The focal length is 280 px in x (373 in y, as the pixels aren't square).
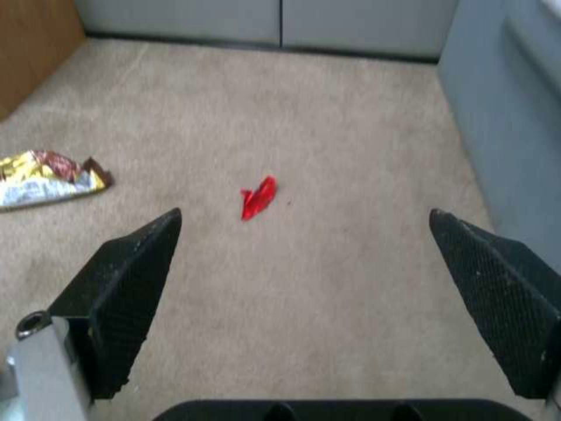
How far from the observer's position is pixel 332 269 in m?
0.44

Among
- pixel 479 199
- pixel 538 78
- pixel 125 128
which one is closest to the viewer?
pixel 538 78

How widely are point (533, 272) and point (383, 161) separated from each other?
1.705ft

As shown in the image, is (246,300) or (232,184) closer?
(246,300)

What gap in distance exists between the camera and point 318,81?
0.74m

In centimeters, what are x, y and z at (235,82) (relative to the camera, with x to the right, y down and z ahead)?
(-11.7, -24.5, 72.8)

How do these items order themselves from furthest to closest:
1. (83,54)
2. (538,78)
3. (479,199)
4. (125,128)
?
(83,54) > (125,128) > (479,199) > (538,78)

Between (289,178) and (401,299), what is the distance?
25.0 centimetres

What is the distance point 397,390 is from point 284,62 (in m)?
0.66

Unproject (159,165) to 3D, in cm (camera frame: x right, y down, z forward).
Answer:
(-23.7, -6.5, 55.3)

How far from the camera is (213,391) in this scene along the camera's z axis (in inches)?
13.57

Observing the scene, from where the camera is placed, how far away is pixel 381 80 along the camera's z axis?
0.74 m

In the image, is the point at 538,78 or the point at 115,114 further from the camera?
the point at 115,114

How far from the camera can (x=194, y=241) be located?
461 mm

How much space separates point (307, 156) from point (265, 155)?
8.6 cm

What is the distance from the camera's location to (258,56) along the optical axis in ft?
2.63

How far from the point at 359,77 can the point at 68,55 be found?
2.507 feet

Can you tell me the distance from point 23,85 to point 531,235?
967mm

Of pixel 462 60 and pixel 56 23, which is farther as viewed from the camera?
pixel 56 23

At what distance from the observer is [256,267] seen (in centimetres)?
43.8

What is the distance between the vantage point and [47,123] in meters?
0.62

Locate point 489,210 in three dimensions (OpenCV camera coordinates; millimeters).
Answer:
(337, 1, 456)

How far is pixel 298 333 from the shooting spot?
0.38m
